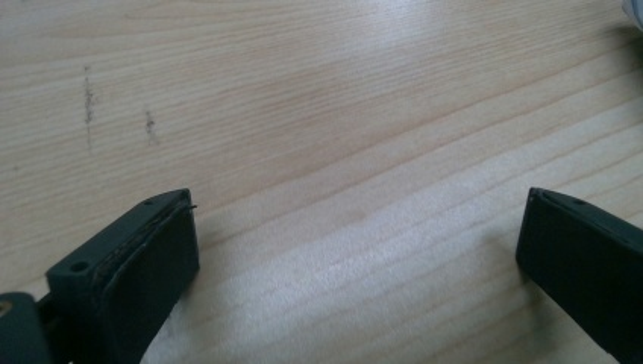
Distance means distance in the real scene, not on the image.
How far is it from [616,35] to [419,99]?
3.53 inches

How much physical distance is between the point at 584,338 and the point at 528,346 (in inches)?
0.61

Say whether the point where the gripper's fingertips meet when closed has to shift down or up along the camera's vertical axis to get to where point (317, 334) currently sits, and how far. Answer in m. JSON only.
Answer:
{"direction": "down", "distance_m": 0.034}

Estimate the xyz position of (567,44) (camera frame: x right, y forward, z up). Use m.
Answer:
(0.100, 0.132, 0.056)

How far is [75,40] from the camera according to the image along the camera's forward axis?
139 mm

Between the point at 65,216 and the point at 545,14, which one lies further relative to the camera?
the point at 545,14

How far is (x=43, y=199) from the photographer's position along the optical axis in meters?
0.11

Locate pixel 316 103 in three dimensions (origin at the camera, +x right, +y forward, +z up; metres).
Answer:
(-0.002, 0.122, 0.029)

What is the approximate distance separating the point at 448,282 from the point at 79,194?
11.9cm

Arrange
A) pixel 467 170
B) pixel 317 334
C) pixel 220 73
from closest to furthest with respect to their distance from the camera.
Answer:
pixel 317 334 → pixel 467 170 → pixel 220 73

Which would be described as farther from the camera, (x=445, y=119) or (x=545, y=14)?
(x=545, y=14)

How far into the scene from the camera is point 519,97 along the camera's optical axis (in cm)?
12.1

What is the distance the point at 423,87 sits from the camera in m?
0.12

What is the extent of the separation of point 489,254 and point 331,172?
54 mm

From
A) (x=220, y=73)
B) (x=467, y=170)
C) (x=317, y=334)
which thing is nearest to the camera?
(x=317, y=334)

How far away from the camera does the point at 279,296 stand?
3.66 inches

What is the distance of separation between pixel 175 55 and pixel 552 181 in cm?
14.7

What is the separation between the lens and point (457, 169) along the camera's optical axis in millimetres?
109

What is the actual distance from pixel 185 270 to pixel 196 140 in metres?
0.05

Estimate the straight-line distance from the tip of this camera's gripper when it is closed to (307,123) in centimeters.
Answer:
3.2

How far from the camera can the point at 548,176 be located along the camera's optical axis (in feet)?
0.35

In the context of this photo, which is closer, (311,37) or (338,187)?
(338,187)

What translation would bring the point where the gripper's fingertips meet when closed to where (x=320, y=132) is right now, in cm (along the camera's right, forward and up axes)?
(-1.0, 0.3, 2.5)

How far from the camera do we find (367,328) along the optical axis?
0.09 metres

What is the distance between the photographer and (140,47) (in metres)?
0.14

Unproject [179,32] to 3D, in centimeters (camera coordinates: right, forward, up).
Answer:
(-6.1, 14.0, 6.4)

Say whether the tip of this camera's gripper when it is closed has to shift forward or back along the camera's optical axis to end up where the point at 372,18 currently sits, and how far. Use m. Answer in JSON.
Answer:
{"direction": "forward", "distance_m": 0.028}
